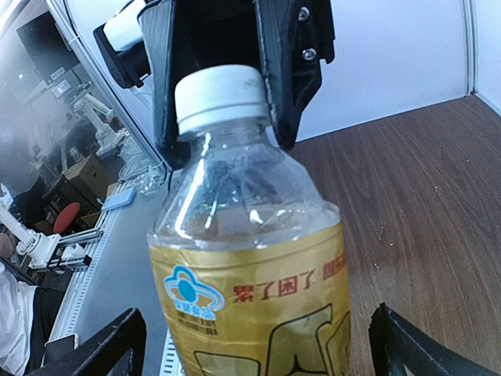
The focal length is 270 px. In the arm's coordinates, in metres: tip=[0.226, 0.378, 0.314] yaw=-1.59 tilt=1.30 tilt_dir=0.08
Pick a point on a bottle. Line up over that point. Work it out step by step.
Bottle: at (246, 240)
Spot straight below the gripper: (258, 328)
Gap right in the picture ≈ 0.016 m, after correcting for the viewing angle (in raw pixels, the point is left of the landing spot)
Gap up in the picture ≈ 0.002 m
Picture right, in the arm's axes = (cos(yaw), sin(yaw)) = (cos(-1.59), sin(-1.59)) = (-0.019, -1.000)
Picture up, in the arm's axes = (-sin(yaw), cos(yaw)) = (1.000, -0.019)
Move = gap right · picture right + gap up · picture up = 0.016 · (-0.019, -1.000) + 0.002 · (1.000, -0.019) = (0.002, -0.016) m
Target = tip + move = (0.226, 0.378) + (0.002, -0.016) = (0.228, 0.362) m
Length of the move = √(0.002² + (-0.016)²) = 0.016 m
Lined up already (within 0.02 m)? 0.016 < 0.02, so yes
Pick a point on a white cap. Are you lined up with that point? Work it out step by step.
White cap: at (216, 94)
Spot straight below the gripper: (258, 328)
Gap right in the picture ≈ 0.016 m, after correcting for the viewing angle (in raw pixels, the point is left of the landing spot)
Gap up in the picture ≈ 0.034 m
Picture right, in the arm's axes = (cos(yaw), sin(yaw)) = (cos(-1.59), sin(-1.59)) = (-0.019, -1.000)
Picture up, in the arm's axes = (-sin(yaw), cos(yaw)) = (1.000, -0.019)
Move = gap right · picture right + gap up · picture up = 0.016 · (-0.019, -1.000) + 0.034 · (1.000, -0.019) = (0.034, -0.017) m
Target = tip + move = (0.226, 0.378) + (0.034, -0.017) = (0.260, 0.361) m
Length of the move = √(0.034² + (-0.017)²) = 0.038 m
Lined up (within 0.02 m)? 0.038 ≥ 0.02, so no
